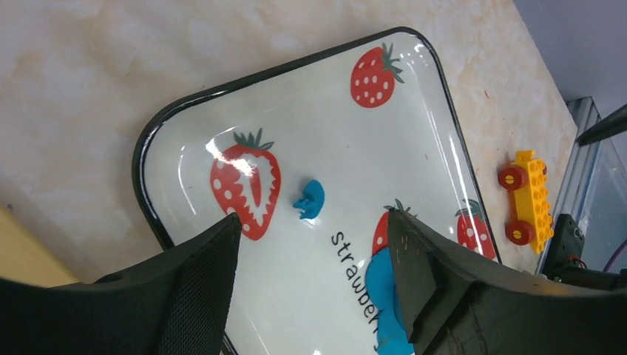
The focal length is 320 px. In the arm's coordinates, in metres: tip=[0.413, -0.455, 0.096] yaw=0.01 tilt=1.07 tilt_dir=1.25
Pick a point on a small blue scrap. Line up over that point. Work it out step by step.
Small blue scrap: at (310, 203)
Where the gripper would land: (264, 216)
Offset right in the image ≈ 0.033 m
Offset up in the image ≈ 0.010 m
Image right, in the arm's axes = (cos(yaw), sin(yaw)) = (cos(0.01), sin(0.01)) = (1.000, 0.010)
Image up, in the arm's axes = (-sin(yaw), cos(yaw)) = (-0.010, 1.000)
Move = offset right * image right + offset up * image up = 0.033 * (1.000, 0.010) + 0.010 * (-0.010, 1.000) = (0.033, 0.010) m
New position = tip + move = (0.413, -0.455) + (0.033, 0.010) = (0.446, -0.445) m
Distance to move = sqrt(0.033^2 + 0.010^2) = 0.034 m
Lined up to begin with (within 0.02 m)? 0.034 >= 0.02, so no
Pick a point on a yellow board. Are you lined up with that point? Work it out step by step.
Yellow board: at (31, 266)
Where the gripper would land: (264, 216)
Offset right in the image ≈ -0.113 m
Offset up in the image ≈ -0.023 m
Image right, in the arm's axes = (cos(yaw), sin(yaw)) = (cos(0.01), sin(0.01)) = (1.000, 0.010)
Image up, in the arm's axes = (-sin(yaw), cos(yaw)) = (-0.010, 1.000)
Move = offset right * image right + offset up * image up = -0.113 * (1.000, 0.010) + (-0.023) * (-0.010, 1.000) = (-0.113, -0.024) m
New position = tip + move = (0.413, -0.455) + (-0.113, -0.024) = (0.300, -0.479) m
Distance to move = sqrt((-0.113)^2 + (-0.024)^2) = 0.116 m
Lined up (within 0.02 m)? 0.116 >= 0.02, so no
